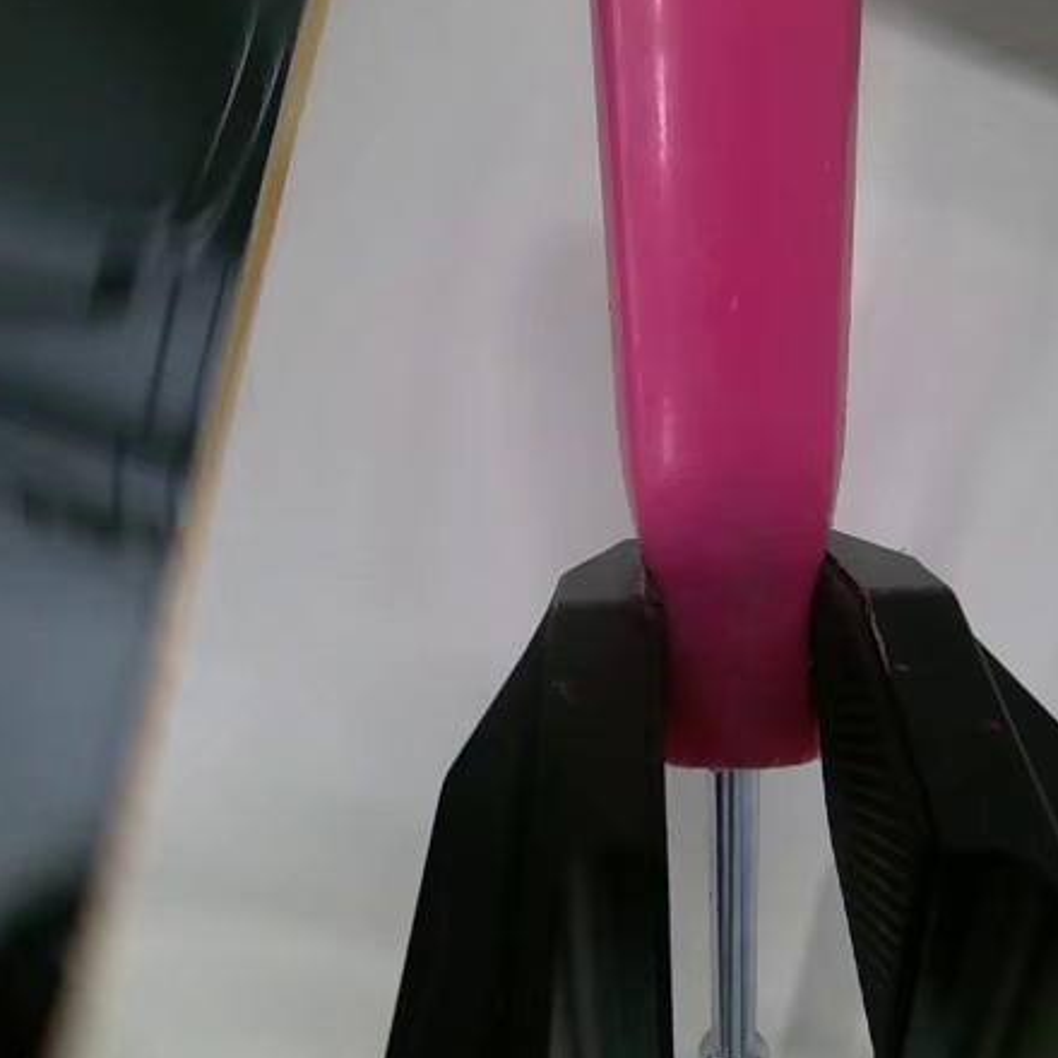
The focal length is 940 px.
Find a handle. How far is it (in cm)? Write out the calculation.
Location: (727, 272)
Edge pixels: (616, 340), (847, 340)
Size in pixels = 847 - 616 = 231 px
Real size ≈ 2.0 cm
Depth = focal length × real size / size in pixels = 940 × 2.0 / 231 = 8.1 cm
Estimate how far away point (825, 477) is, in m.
0.081
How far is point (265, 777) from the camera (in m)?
0.136
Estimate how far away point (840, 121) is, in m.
0.078
